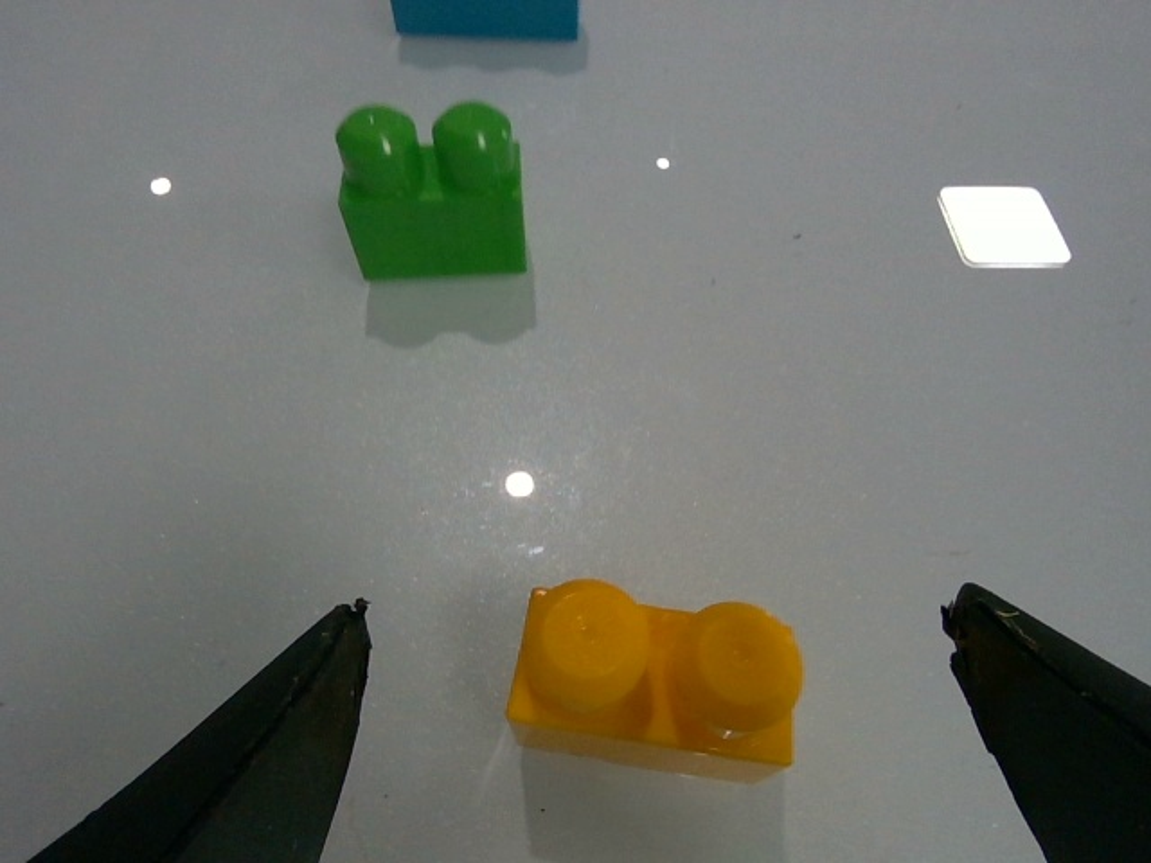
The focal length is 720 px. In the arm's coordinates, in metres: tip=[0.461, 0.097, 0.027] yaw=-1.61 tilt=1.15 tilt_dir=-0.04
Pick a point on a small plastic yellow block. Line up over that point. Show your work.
Small plastic yellow block: pixel (653, 680)
Spot straight below the gripper: (609, 701)
Gap right in the image ≈ 0.011 m
Gap up in the image ≈ 0.007 m
Image right, in the arm's axes = (cos(yaw), sin(yaw)) = (cos(-1.61), sin(-1.61)) = (-0.039, -0.999)
Image up, in the arm's axes = (-sin(yaw), cos(yaw)) = (0.999, -0.039)
Move = gap right · image right + gap up · image up = 0.011 · (-0.039, -0.999) + 0.007 · (0.999, -0.039) = (0.007, -0.011) m
New position = tip + move = (0.461, 0.097) + (0.007, -0.011) = (0.468, 0.086) m
Length of the move = √(0.007² + (-0.011)²) = 0.013 m
Lined up before moving (within 0.02 m)? 0.013 < 0.02, so yes
